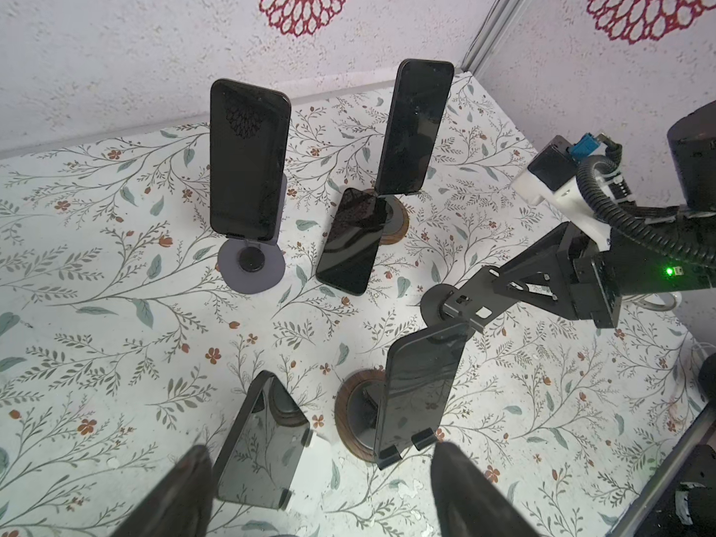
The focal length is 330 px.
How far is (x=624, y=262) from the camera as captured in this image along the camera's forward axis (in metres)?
0.286

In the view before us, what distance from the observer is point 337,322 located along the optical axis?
420mm

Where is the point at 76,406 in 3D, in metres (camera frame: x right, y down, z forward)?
(-0.275, 0.127, 0.294)

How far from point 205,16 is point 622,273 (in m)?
0.539

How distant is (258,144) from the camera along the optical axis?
30.6cm

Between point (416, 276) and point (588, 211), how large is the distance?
233mm

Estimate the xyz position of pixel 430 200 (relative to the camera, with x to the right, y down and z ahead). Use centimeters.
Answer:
(11.6, -10.6, 56.4)

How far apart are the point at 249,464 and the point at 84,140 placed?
1.538ft

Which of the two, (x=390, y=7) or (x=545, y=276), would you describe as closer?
(x=545, y=276)

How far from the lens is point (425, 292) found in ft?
1.581

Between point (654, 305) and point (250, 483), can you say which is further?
point (654, 305)

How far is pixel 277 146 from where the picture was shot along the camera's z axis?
310mm

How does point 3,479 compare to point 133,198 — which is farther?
point 133,198

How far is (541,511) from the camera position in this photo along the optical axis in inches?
2.75

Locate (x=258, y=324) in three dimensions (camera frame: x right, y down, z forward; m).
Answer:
(-0.122, 0.063, 0.386)

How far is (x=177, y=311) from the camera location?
0.361 meters

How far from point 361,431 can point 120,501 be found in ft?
0.777

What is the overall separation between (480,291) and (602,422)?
0.271 metres

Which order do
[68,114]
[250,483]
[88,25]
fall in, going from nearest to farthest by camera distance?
[250,483] → [88,25] → [68,114]

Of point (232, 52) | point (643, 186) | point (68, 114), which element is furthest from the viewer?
point (643, 186)

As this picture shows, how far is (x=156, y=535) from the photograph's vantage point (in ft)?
0.208

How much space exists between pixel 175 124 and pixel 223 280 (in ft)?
0.879

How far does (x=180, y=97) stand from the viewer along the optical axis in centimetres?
48.3
